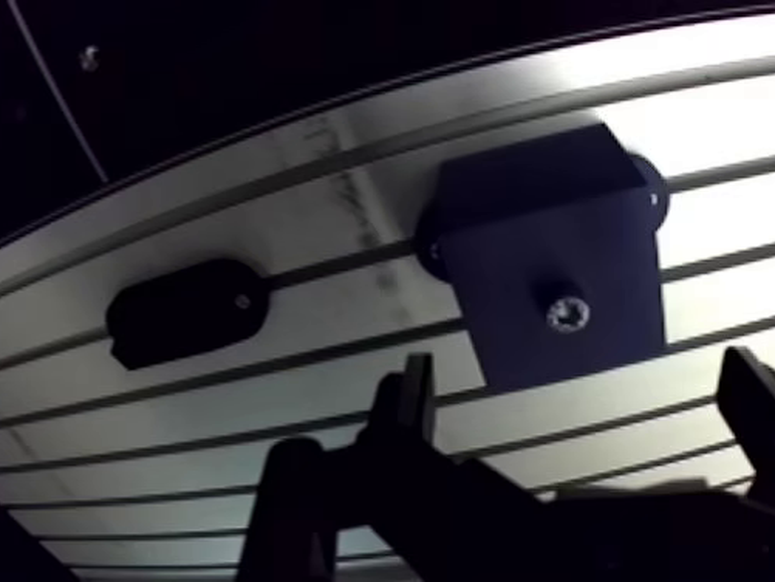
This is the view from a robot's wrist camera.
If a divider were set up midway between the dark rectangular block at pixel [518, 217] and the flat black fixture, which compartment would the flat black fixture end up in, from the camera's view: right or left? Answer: Left.
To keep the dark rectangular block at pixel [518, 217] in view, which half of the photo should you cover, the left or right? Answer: Left.
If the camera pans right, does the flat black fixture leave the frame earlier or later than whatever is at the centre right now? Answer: Earlier.
